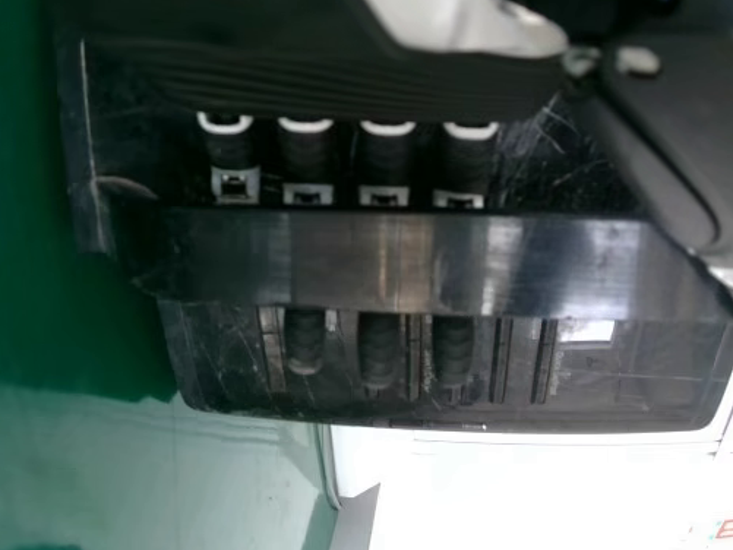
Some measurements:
true distance the spot at pixel (72, 381) to the spot at pixel (328, 540): 55 cm
true distance the spot at pixel (44, 149) to the spot at pixel (540, 189): 16 cm
true distance the spot at pixel (533, 511) to the spot at pixel (310, 439): 51 cm
which farther the spot at pixel (540, 189) or the spot at pixel (533, 511): the spot at pixel (533, 511)
distance camera to the spot at pixel (44, 149): 17 cm
the spot at pixel (328, 540) depth value: 66 cm
